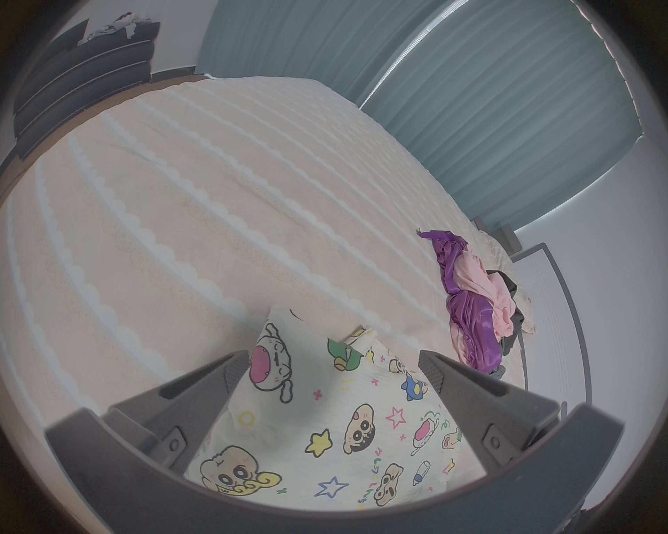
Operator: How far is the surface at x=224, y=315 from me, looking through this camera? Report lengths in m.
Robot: Its depth is about 0.143 m.
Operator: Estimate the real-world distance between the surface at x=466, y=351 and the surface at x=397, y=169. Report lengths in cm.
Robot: About 59.2 cm apart.
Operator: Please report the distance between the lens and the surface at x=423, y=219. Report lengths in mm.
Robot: The surface at x=423, y=219 sits about 489 mm away.
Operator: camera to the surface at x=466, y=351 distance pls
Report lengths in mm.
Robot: Looks like 303 mm.
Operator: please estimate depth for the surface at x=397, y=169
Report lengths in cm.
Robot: Estimated at 57.6 cm.
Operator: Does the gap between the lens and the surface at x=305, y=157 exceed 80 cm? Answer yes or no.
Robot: no
